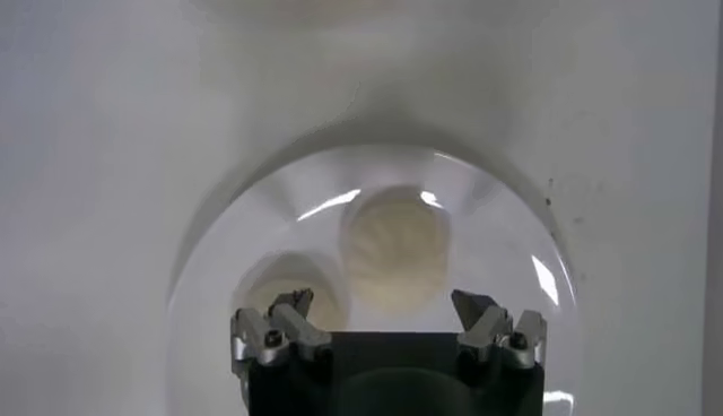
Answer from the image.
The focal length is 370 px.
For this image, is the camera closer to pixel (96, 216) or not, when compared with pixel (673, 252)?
Yes
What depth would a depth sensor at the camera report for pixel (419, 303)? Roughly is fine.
About 29 cm
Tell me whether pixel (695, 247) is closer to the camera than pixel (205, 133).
No
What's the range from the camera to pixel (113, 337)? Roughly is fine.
About 28 cm
